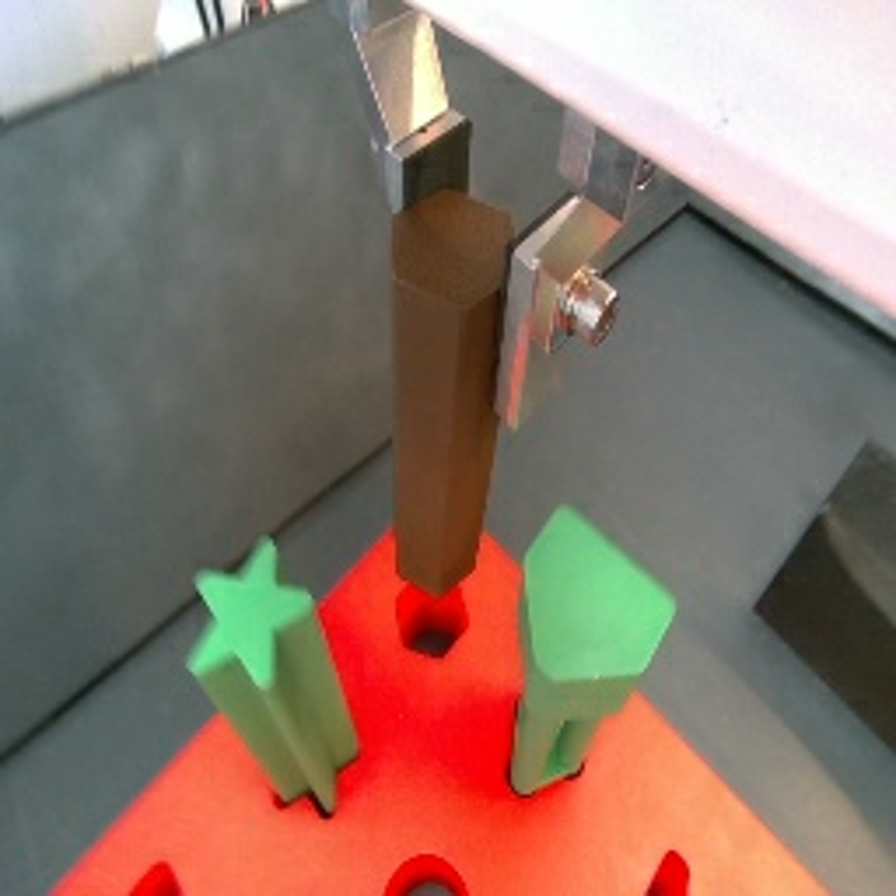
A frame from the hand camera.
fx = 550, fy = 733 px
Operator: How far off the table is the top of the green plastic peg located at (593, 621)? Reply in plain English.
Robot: Measured up from the table, the highest point of the green plastic peg located at (593, 621) is at 152 millimetres.
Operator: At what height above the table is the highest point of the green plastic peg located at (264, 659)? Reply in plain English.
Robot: Measured up from the table, the highest point of the green plastic peg located at (264, 659) is at 151 millimetres.
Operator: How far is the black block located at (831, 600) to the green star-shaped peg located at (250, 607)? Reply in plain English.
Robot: The direct distance between the black block located at (831, 600) and the green star-shaped peg located at (250, 607) works out to 276 millimetres.
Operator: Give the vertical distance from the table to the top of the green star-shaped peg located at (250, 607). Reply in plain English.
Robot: Measured up from the table, the highest point of the green star-shaped peg located at (250, 607) is at 151 millimetres.
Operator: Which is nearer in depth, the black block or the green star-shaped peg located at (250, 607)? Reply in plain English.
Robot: Between the green star-shaped peg located at (250, 607) and the black block, the nearer to the camera turns out to be the green star-shaped peg.
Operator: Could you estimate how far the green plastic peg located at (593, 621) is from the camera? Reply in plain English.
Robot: The distance between the camera and the green plastic peg located at (593, 621) comes out to 152 millimetres.
